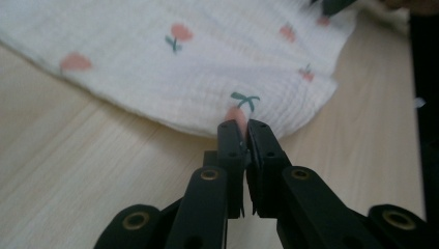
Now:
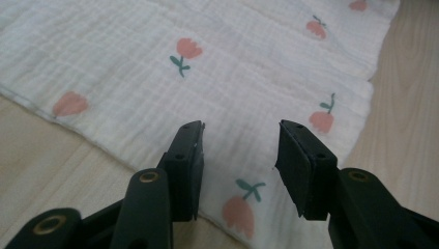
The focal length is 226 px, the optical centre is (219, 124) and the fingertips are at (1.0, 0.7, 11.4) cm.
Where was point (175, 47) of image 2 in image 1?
[170, 29]
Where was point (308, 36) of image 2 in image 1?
[281, 38]
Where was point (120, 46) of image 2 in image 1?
[121, 22]
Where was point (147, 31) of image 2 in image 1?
[145, 13]
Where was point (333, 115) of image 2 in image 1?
[299, 98]
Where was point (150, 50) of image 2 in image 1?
[148, 29]
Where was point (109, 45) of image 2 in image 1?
[111, 19]
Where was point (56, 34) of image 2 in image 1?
[62, 4]
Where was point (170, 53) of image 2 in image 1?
[165, 33]
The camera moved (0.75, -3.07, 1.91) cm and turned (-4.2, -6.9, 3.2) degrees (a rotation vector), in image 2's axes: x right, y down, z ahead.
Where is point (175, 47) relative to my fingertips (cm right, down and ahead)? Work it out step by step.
Same point in image 1: (170, 29)
Lens distortion: small
With the camera's turn undone = (170, 29) rotated by (4.2, 6.9, -3.2) degrees = (191, 13)
Parallax in y = 13 - 47 = -34 px
Pixels from centre = 13 - 124 = -111 px
Depth = (focal length · move down - pixels from centre · move ahead) / parallax = (226 · (-3.07) - (-111) · 1.91) / (-34) = (-693.82 - (-212.01)) / (-34) = -481.81 / (-34) = 14.2 cm
Right of the camera = (x - centre x) · depth / focal length = (175 - 219) · 14.2 / 226 = -2.8 cm
Down from the camera = (y - centre y) · depth / focal length = (47 - 124) · 14.2 / 226 = -4.8 cm
From the fingertips = (right, down, depth) - fingertips = (-2.8, -4.8, 14.2) - (1.0, 0.7, 11.4) = (-3.8, -5.5, 2.8) cm
Would the fingertips close on that exact spot? no
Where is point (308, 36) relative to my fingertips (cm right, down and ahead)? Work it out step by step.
Same point in image 1: (281, 38)
Lens distortion: small
With the camera's turn undone = (281, 38) rotated by (4.2, 6.9, -3.2) degrees = (308, 10)
Parallax in y = 10 - 36 = -26 px
Pixels from centre = 10 - 124 = -114 px
Depth = (focal length · move down - pixels from centre · move ahead) / parallax = (226 · (-3.07) - (-114) · 1.91) / (-26) = (-693.82 - (-217.74)) / (-26) = -476.08 / (-26) = 18.3 cm
Right of the camera = (x - centre x) · depth / focal length = (308 - 219) · 18.3 / 226 = 7.2 cm
Down from the camera = (y - centre y) · depth / focal length = (36 - 124) · 18.3 / 226 = -7.1 cm
From the fingertips = (right, down, depth) - fingertips = (7.2, -7.1, 18.3) - (1.0, 0.7, 11.4) = (6.2, -7.8, 6.9) cm
Would the fingertips close on that exact spot? no
